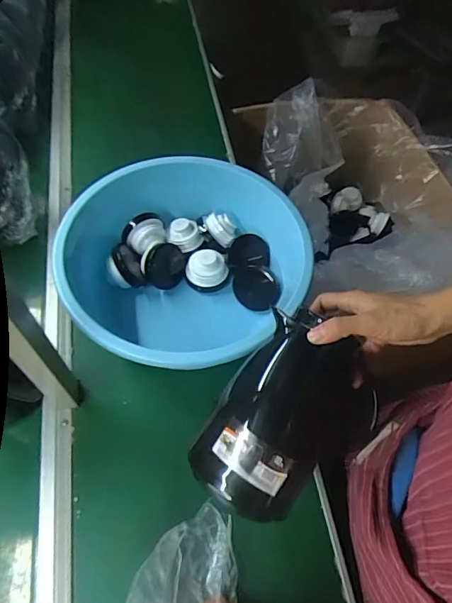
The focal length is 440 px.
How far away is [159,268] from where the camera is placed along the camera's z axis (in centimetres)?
74.6

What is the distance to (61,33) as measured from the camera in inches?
42.32

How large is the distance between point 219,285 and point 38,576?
1.525 ft

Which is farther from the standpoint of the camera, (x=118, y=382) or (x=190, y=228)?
(x=190, y=228)

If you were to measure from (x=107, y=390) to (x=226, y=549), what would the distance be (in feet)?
0.91

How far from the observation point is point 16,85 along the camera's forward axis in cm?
88.1

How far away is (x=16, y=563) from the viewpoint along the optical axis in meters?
0.55

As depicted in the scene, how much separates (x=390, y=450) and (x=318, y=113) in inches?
33.03

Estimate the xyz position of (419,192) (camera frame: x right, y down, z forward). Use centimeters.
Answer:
(43.2, -24.3, 99.2)

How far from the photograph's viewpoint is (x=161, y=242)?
2.419 feet

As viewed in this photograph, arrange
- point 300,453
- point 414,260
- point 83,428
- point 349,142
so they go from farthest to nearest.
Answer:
point 349,142
point 414,260
point 83,428
point 300,453

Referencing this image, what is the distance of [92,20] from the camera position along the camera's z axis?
1.26 m

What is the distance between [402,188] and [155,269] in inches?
25.16

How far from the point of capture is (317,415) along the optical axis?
518 mm

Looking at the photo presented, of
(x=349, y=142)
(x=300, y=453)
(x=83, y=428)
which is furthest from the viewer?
(x=349, y=142)

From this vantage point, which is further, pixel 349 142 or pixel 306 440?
pixel 349 142

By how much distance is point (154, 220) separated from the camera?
0.74 metres

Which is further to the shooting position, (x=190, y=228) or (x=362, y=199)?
(x=362, y=199)

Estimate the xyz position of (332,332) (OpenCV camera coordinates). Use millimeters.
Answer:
(106, 31, 443)

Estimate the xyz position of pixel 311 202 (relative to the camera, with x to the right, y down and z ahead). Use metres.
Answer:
(0.212, -0.245, 1.102)

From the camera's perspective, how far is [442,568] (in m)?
0.35

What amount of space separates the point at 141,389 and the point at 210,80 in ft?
2.79

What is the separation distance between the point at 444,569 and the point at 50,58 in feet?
3.77
